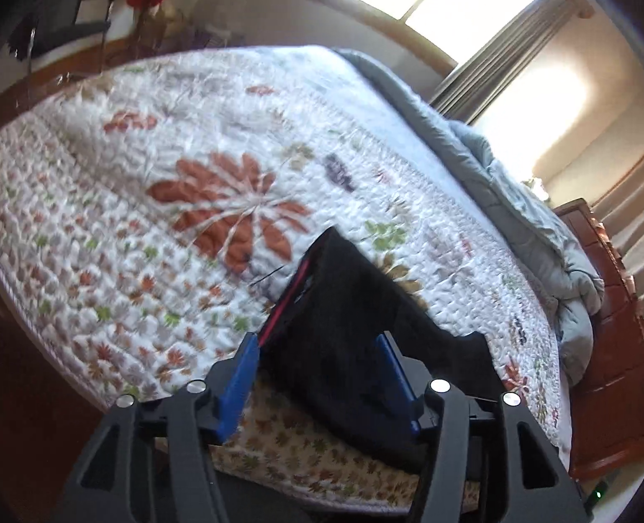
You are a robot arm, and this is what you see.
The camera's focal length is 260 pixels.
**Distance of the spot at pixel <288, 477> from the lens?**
15.0 cm from the camera.

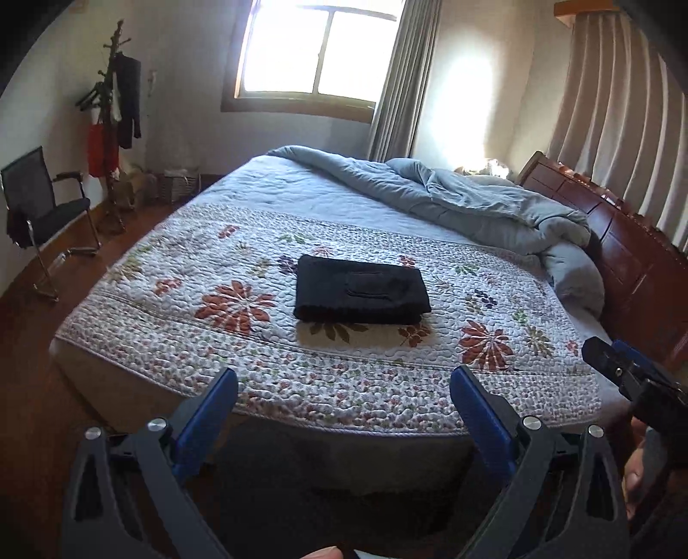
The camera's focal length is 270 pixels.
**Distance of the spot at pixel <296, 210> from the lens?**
106.8 cm from the camera.

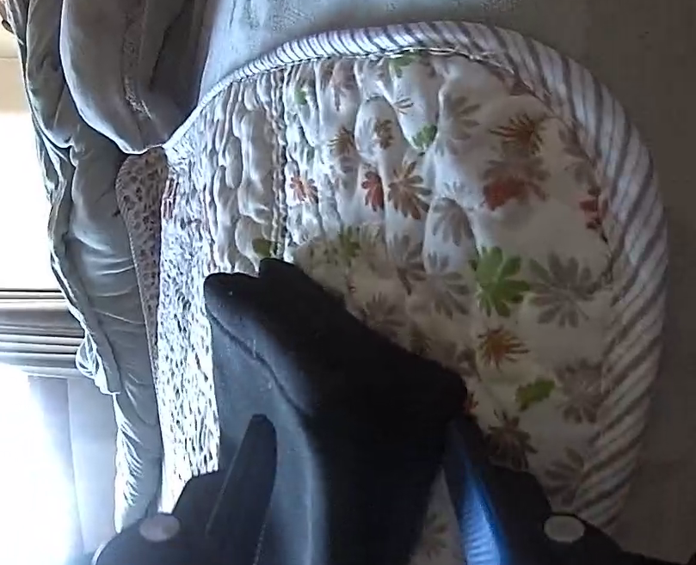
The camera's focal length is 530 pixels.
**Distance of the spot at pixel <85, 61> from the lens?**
53.8 cm from the camera.

